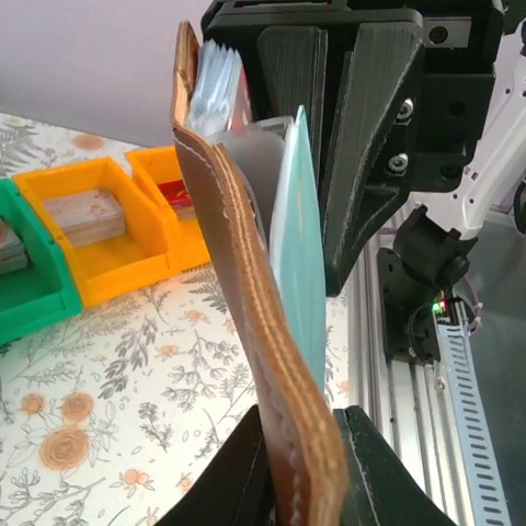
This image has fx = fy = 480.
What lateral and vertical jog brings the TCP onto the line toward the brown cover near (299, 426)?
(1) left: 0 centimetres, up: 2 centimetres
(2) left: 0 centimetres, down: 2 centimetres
(1)
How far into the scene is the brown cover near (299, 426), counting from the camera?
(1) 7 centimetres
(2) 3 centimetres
(1)
